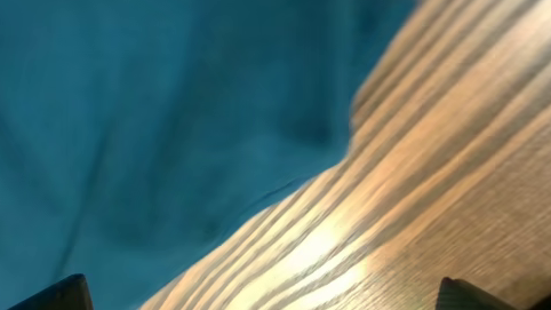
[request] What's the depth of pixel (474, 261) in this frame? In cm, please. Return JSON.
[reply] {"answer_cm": 18}
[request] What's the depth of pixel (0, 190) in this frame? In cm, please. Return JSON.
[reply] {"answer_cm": 18}
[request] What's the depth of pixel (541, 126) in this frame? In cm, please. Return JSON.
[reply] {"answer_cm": 15}
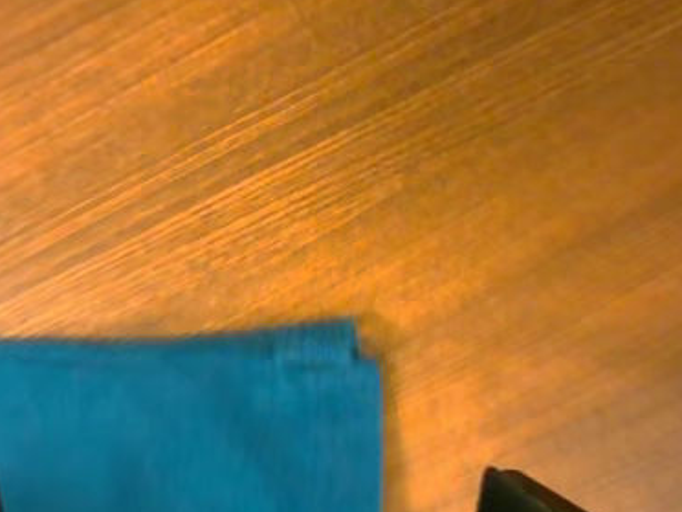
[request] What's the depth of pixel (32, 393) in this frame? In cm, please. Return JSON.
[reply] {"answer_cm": 23}
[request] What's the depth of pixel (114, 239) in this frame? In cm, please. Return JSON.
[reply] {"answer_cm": 25}
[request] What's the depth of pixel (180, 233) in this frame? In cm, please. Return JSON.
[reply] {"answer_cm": 24}
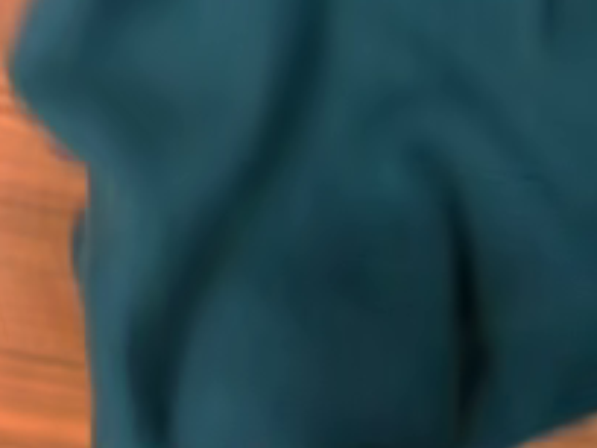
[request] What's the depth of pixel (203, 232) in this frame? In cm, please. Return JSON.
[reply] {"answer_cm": 23}
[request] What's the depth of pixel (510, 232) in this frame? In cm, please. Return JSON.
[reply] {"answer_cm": 26}
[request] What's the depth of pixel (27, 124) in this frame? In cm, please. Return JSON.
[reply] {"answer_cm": 24}
